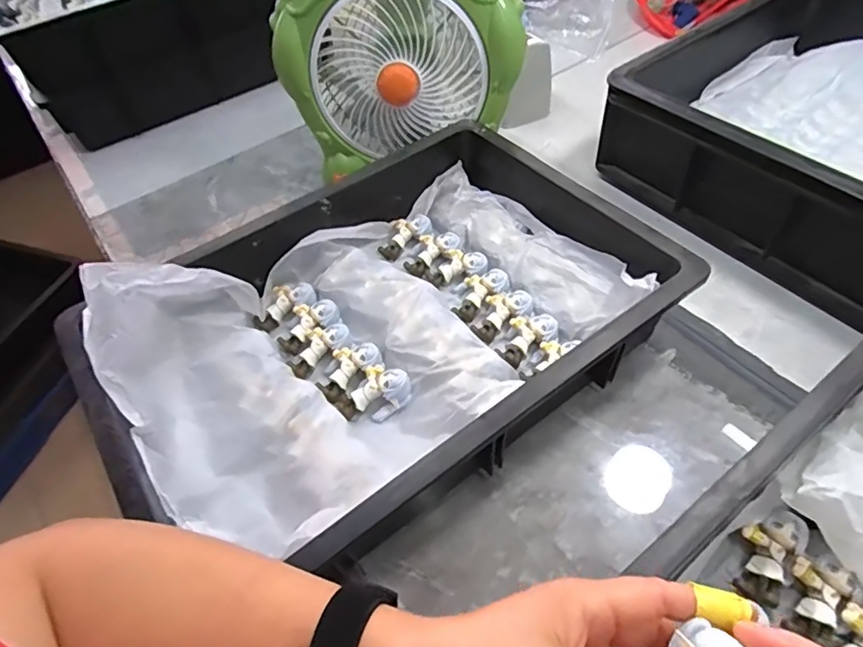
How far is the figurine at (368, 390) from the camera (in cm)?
45.6
